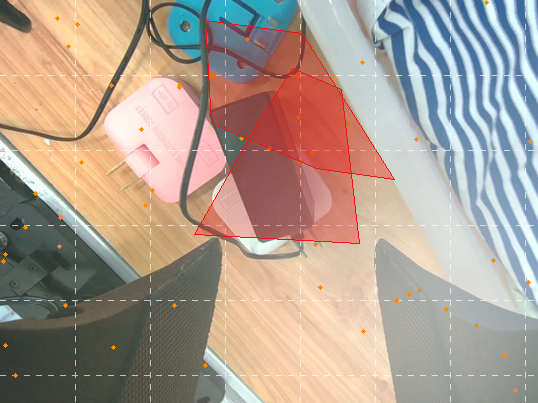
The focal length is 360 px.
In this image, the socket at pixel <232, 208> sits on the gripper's left.
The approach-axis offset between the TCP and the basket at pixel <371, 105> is 0.023 m.
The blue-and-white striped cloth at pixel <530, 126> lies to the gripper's right.
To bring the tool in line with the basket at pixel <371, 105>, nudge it right.
